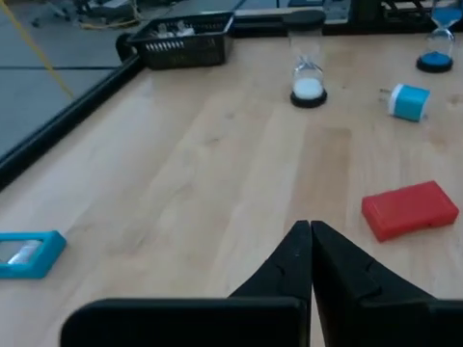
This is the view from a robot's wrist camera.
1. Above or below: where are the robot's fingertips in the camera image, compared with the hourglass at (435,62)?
below
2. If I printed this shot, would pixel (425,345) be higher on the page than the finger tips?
no
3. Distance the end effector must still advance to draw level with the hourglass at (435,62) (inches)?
~13.3 inches
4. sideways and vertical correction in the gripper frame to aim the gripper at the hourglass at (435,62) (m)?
0.195 metres to the right; 0.058 metres up
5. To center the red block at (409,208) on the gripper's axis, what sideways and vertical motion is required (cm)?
8.6 centimetres to the right; 4.5 centimetres down
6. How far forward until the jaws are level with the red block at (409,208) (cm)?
~11.2 centimetres
